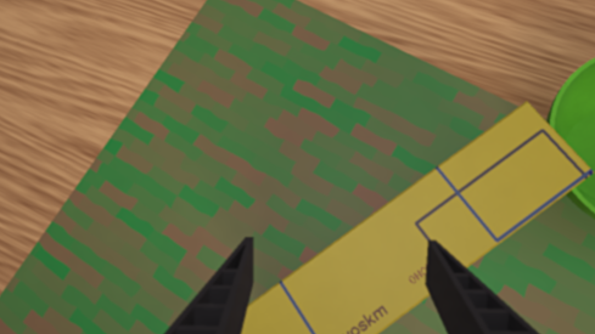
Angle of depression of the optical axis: 75 degrees
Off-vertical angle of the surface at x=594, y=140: 90 degrees
